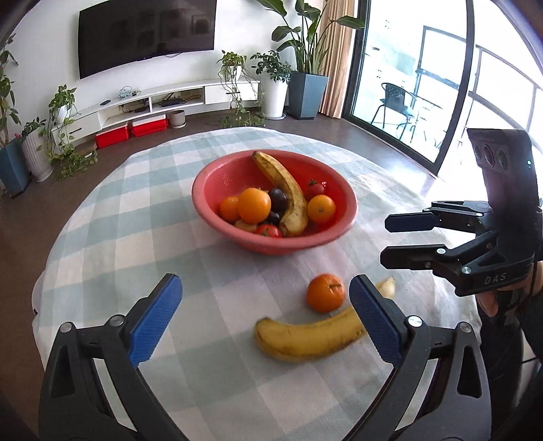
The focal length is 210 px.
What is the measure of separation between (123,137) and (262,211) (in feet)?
6.470

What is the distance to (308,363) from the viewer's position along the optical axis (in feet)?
0.496

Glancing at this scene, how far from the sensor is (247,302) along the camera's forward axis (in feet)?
0.641

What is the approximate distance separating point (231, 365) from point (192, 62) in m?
2.227

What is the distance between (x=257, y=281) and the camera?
214 millimetres

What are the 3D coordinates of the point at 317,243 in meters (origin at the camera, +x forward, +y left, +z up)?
(0.178, -0.046, -0.023)

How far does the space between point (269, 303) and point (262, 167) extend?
18.5cm

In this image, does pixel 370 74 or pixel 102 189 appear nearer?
pixel 102 189

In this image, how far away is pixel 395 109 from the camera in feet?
6.477

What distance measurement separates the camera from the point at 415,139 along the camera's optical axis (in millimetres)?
1963

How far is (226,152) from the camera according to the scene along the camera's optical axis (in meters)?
0.419

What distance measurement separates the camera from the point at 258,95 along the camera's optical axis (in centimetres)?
183.6

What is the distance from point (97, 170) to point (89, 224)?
1443 millimetres

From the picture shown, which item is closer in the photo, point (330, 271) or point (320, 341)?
point (320, 341)

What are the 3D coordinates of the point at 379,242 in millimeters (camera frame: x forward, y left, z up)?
(261, -161, -35)

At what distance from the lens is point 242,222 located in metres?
0.239

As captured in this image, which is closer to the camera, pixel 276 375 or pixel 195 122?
pixel 276 375
